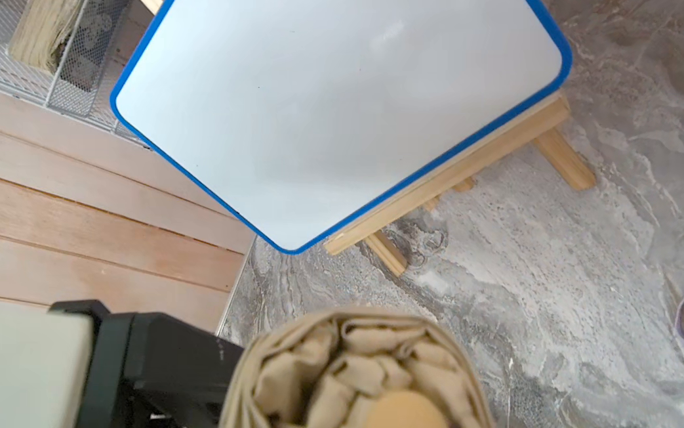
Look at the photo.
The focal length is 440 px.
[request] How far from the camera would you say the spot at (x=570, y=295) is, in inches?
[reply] 12.5
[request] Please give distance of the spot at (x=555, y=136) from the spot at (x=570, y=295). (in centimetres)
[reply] 10.8
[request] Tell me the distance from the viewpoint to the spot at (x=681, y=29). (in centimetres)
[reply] 30.7
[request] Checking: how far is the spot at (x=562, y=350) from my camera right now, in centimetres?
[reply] 31.1
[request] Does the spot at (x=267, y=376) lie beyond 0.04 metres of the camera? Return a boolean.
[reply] True
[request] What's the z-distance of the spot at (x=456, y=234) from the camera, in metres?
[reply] 0.404
